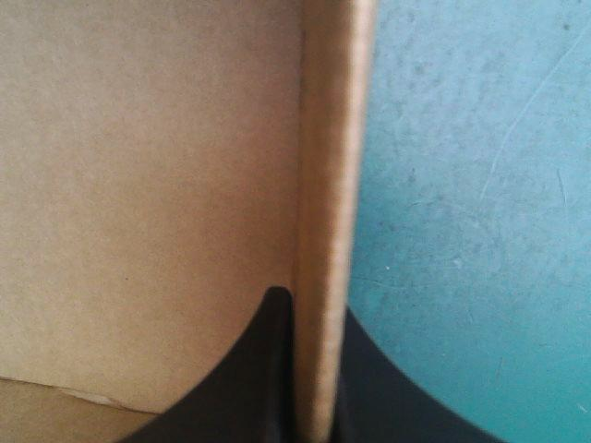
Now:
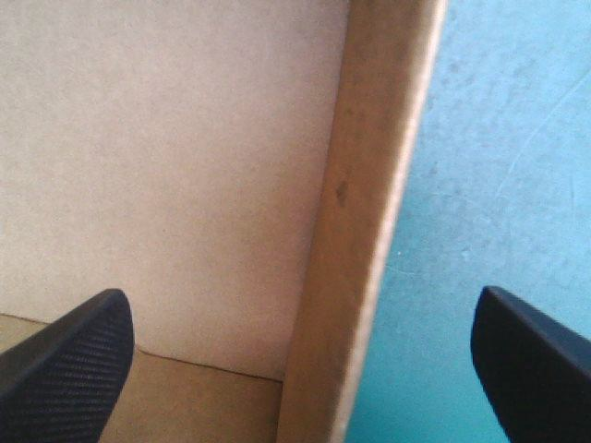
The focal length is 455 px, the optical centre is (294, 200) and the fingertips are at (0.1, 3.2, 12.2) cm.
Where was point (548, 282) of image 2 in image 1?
[548, 282]
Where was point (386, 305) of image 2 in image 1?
[382, 323]
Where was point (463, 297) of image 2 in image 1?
[461, 307]
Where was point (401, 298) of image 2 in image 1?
[396, 315]
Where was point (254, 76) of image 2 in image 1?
[205, 103]
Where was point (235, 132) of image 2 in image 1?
[191, 166]
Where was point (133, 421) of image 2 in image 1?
out of view
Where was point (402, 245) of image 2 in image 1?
[389, 259]
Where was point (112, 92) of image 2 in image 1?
[50, 134]
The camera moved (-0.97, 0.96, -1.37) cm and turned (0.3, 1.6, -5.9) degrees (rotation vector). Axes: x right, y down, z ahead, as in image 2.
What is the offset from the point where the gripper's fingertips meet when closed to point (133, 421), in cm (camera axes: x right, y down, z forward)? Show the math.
Match in image 1: out of view, so can't triangulate
Depth ~ 17.2 cm
Right of the camera = (x - centre x) * depth / focal length = (133 - 294) * 17.2 / 455 = -6.1 cm
Down from the camera = (y - centre y) * depth / focal length = (421 - 200) * 17.2 / 455 = 8.4 cm
From the fingertips = (right, down, depth) - fingertips = (-6.1, 8.4, 17.2) - (0.1, 3.2, 12.2) = (-6.2, 5.2, 5.0) cm
Would closing now pinch that exact spot? no
